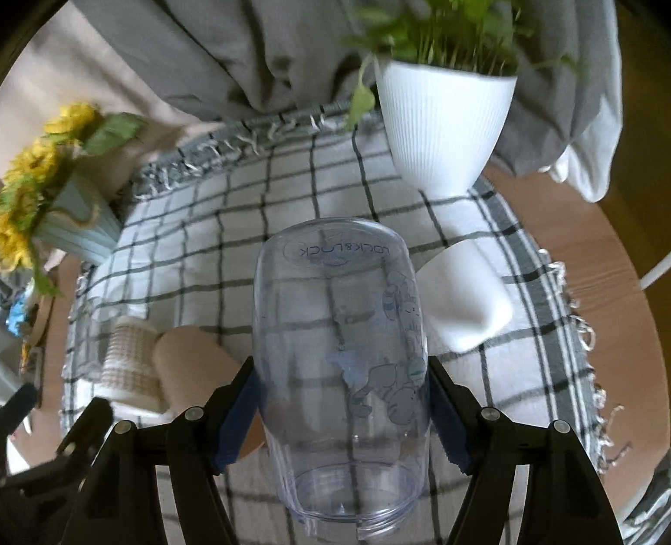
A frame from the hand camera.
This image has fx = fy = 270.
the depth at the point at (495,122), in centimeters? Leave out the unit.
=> 19.0
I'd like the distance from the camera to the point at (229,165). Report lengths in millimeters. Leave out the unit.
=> 378
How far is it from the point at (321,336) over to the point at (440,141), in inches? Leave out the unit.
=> 8.6
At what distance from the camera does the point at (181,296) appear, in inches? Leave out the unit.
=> 10.8
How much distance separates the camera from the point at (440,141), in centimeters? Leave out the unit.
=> 21.6
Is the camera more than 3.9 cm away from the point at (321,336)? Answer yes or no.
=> Yes
